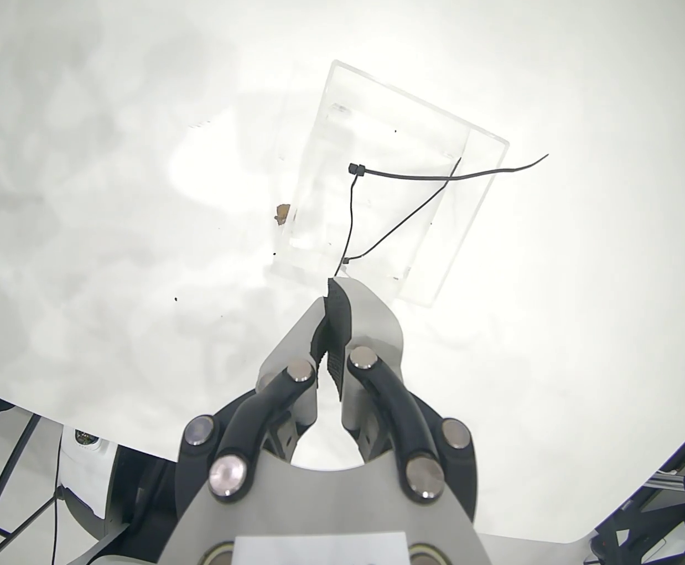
Question: Which is at a greater distance from the camera, the surface at (297, 511) or the surface at (71, 60)?
1) the surface at (71, 60)
2) the surface at (297, 511)
Answer: 1

Question: Estimate how far from the lens the surface at (413, 208) is.
1) 178 mm
2) 87 mm
Answer: 1

Question: Estimate the camera's range to the surface at (130, 548).
1) 924 mm
2) 431 mm
Answer: 2

Question: distance from camera to the surface at (397, 39)?
1) 488 mm
2) 148 mm
3) 269 mm
Answer: 2

Question: Which sits closer to the camera, the surface at (346, 366) or the surface at (471, 180), in this frame?
1) the surface at (346, 366)
2) the surface at (471, 180)
Answer: 1

Question: I need the actual distance from the surface at (413, 208) to the surface at (71, 60), not the on-screen one.
1) 222 mm
2) 115 mm
3) 60 mm
4) 31 mm
Answer: 1

